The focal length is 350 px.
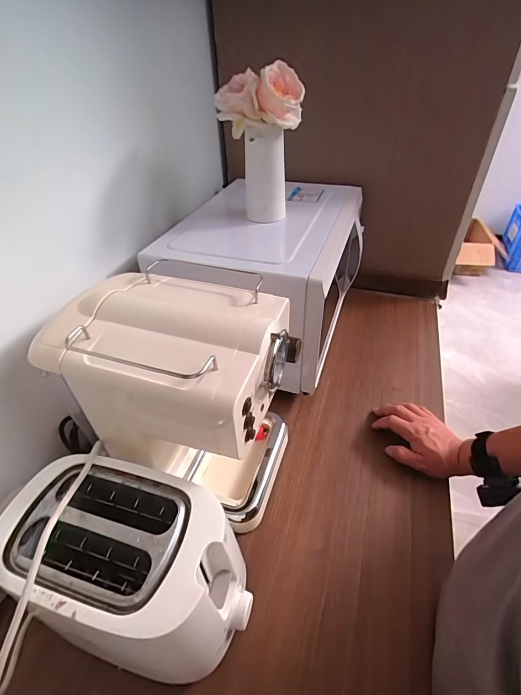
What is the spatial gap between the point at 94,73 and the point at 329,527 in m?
0.89

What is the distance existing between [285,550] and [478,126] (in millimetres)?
1130

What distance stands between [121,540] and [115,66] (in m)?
0.78

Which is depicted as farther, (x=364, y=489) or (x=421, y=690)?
(x=364, y=489)

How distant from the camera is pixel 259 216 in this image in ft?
2.16

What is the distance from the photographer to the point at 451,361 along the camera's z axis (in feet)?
6.09

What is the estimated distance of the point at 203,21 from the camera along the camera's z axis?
643mm

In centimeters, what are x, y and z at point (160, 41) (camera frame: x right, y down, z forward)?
(-16.6, -50.6, 57.9)

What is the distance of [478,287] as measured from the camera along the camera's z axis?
240.2 centimetres

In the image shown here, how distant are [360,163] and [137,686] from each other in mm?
1063

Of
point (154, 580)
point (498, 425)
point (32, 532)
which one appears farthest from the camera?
point (498, 425)

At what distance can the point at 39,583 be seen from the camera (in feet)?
1.01

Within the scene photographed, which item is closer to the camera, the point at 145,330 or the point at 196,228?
the point at 145,330

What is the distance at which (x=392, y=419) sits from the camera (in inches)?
23.11

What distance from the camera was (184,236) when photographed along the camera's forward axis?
0.62 meters

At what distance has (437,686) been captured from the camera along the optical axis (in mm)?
331

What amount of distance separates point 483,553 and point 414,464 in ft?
0.82

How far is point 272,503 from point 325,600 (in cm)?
14.1

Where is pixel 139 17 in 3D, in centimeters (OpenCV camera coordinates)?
(-19.2, -52.5, 55.8)

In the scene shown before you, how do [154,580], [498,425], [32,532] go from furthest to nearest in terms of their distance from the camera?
1. [498,425]
2. [32,532]
3. [154,580]

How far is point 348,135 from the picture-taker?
2.437 ft

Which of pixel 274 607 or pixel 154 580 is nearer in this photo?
pixel 154 580

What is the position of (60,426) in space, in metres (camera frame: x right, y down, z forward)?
(-0.305, 0.120, 0.536)
